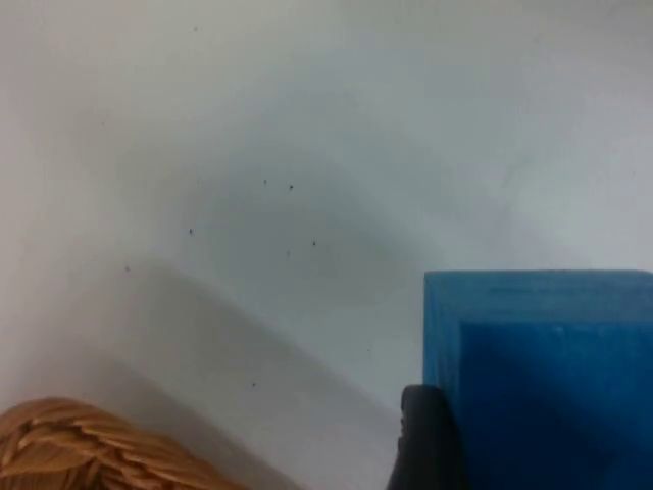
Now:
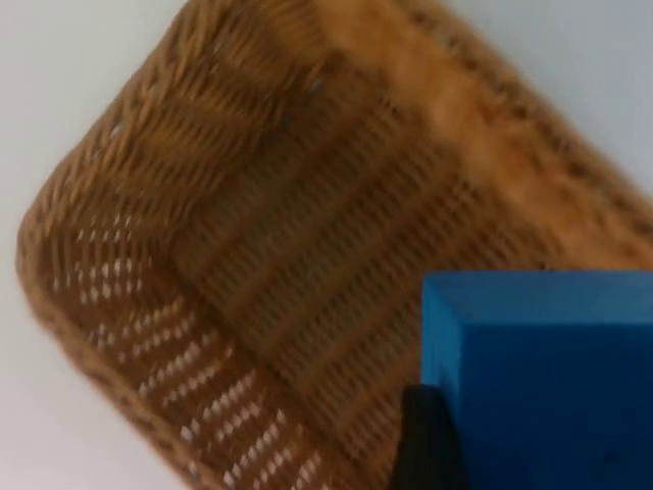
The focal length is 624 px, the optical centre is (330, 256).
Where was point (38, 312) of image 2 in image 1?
out of view
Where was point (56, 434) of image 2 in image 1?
out of view
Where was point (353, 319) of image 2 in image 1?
out of view
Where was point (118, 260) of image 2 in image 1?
out of view
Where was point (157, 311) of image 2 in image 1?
out of view
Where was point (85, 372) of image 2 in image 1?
out of view
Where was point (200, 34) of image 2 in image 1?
out of view
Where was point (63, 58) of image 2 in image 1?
out of view
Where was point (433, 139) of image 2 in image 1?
out of view
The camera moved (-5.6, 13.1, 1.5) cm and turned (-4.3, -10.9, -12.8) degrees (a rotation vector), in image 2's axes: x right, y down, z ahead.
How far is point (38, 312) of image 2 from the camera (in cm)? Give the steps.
Same point in image 1: out of view, so can't triangulate
Depth ≈ 26.0 cm
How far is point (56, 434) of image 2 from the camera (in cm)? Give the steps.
Same point in image 1: out of view, so can't triangulate
Depth ≈ 33.8 cm
